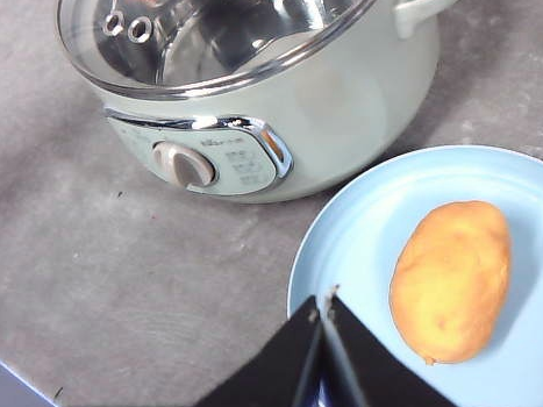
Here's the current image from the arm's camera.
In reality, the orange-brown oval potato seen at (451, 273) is 0.06 m wide.
